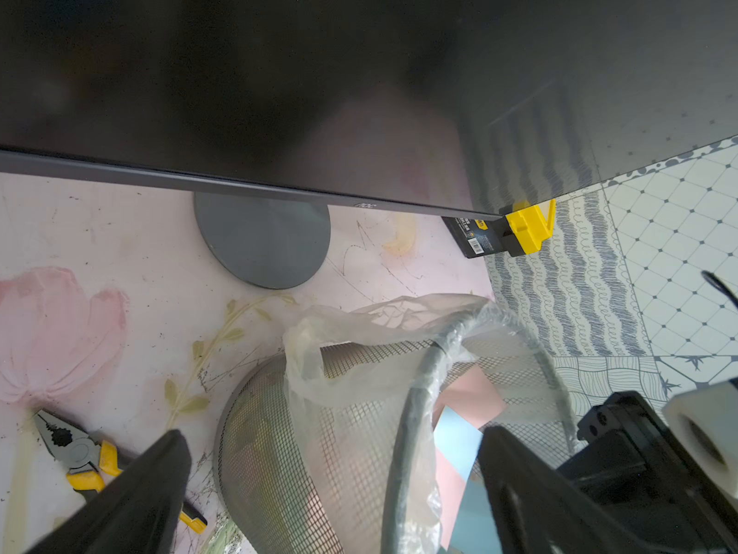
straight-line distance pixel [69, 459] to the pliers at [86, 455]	10 millimetres
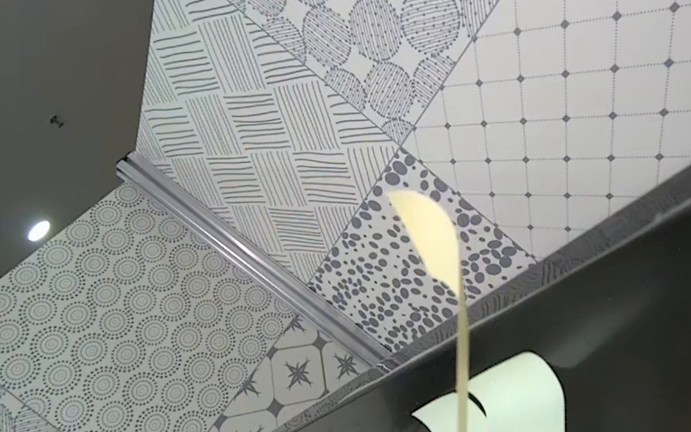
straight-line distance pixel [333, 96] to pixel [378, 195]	133 millimetres
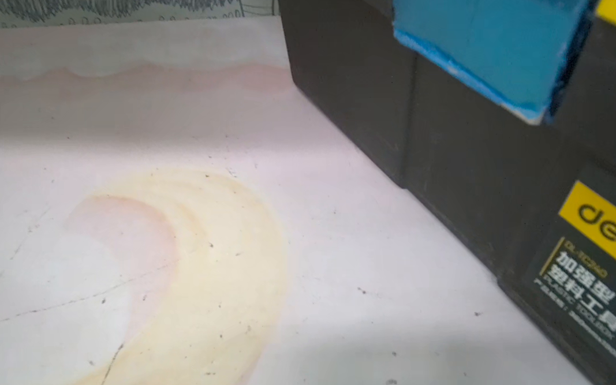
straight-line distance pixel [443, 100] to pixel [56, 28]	386 millimetres
